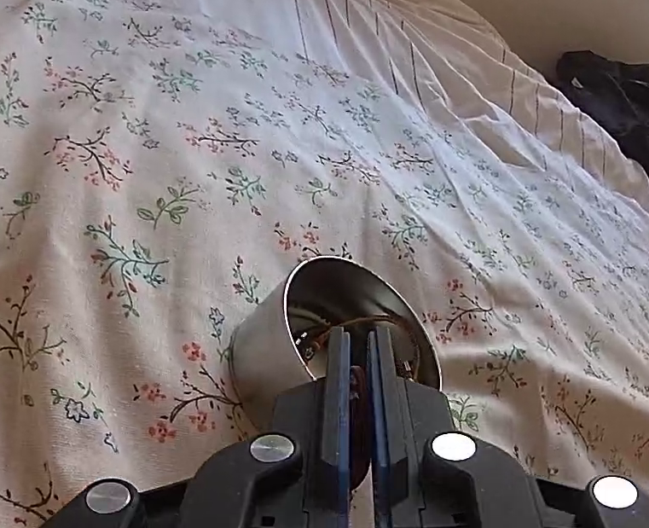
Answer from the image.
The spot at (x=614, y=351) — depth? 441 millimeters
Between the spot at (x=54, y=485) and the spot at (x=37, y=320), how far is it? 70 millimeters
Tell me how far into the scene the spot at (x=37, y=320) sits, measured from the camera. 195 millimeters
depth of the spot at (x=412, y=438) 88 millimeters
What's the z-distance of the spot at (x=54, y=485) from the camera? 162 millimeters
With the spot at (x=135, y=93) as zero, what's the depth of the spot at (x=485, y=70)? 476 millimeters
